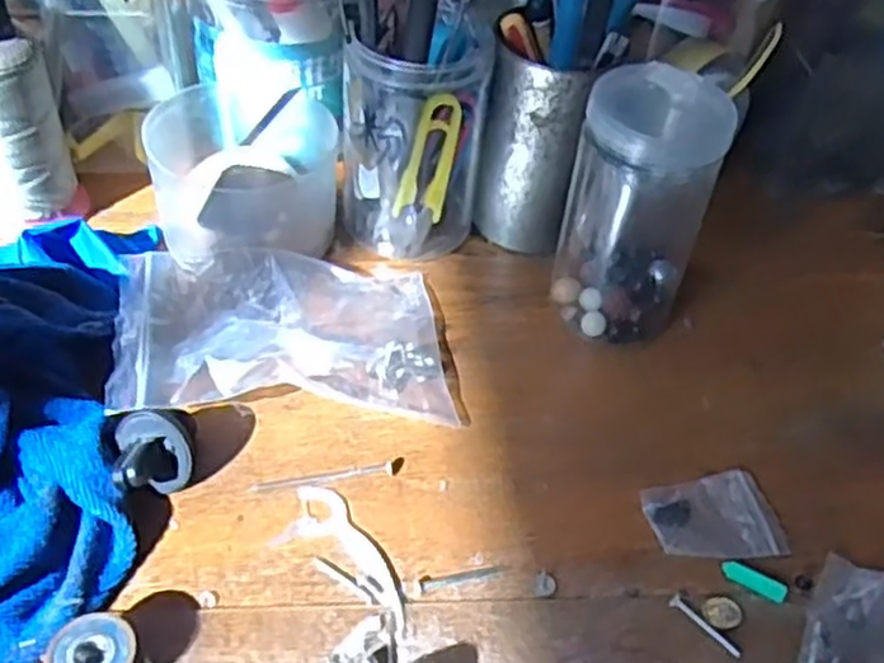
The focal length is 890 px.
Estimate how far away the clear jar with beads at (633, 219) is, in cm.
43.0
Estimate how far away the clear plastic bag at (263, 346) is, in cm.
42.1
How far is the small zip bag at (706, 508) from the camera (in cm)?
37.9
